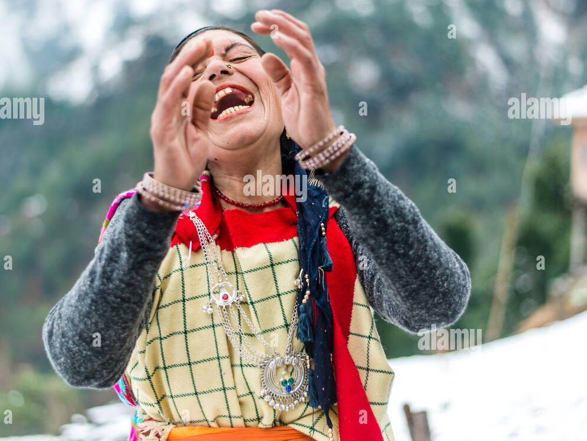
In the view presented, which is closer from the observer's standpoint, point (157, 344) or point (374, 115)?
point (157, 344)

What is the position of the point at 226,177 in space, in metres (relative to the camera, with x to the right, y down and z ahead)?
(-0.15, -0.10, 1.50)

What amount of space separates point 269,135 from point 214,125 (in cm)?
13

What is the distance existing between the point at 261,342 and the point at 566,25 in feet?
44.3

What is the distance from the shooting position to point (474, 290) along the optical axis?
9067mm

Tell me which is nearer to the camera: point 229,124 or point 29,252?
point 229,124

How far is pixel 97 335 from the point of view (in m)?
1.18

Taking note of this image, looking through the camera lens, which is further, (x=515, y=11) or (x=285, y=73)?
(x=515, y=11)

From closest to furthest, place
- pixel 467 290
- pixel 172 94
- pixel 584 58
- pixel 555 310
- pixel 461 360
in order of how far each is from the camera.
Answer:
pixel 172 94 < pixel 467 290 < pixel 461 360 < pixel 555 310 < pixel 584 58

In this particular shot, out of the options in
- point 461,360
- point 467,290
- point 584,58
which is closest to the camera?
point 467,290

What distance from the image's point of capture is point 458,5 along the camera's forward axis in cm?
1437

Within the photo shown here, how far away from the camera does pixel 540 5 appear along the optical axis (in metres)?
13.9

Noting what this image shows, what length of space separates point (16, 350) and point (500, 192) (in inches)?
380

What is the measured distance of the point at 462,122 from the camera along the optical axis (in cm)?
1351

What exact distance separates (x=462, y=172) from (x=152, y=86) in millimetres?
6776

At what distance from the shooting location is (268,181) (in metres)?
1.51

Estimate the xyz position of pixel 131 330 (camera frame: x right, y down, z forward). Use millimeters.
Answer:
(-301, 203, 1206)

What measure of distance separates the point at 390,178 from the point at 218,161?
39.5 ft

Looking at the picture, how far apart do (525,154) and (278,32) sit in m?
13.3

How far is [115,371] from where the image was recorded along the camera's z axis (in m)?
1.26

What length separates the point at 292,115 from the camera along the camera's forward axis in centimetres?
118

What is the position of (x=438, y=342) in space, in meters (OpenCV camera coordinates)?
(1.33, 1.11, 6.05)

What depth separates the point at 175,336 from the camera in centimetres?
137
